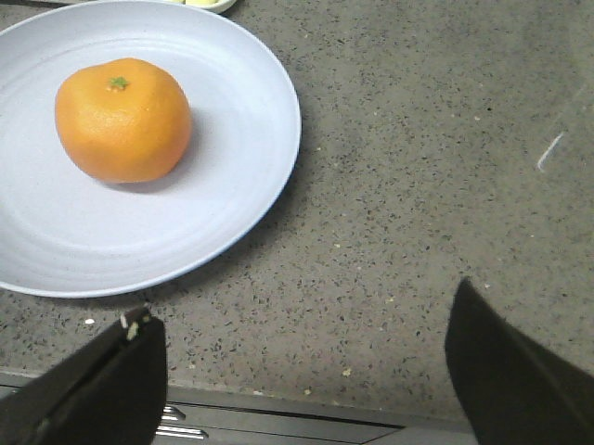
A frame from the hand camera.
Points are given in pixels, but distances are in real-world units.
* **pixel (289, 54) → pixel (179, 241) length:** 7.0 inches
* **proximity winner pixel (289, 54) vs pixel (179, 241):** pixel (179, 241)
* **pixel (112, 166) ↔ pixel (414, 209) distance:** 7.0 inches
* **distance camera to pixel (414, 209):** 11.3 inches
